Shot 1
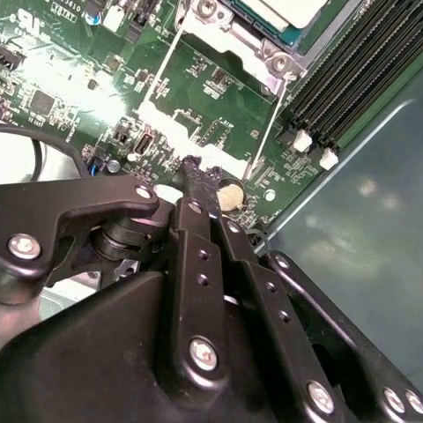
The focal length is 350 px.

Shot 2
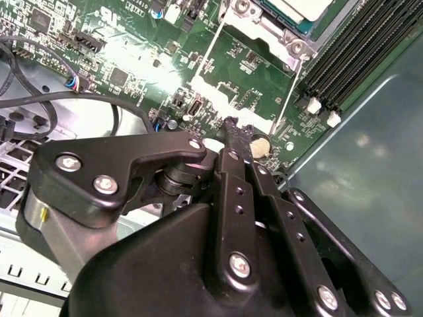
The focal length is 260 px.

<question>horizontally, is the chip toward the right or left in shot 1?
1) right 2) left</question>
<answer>2) left</answer>
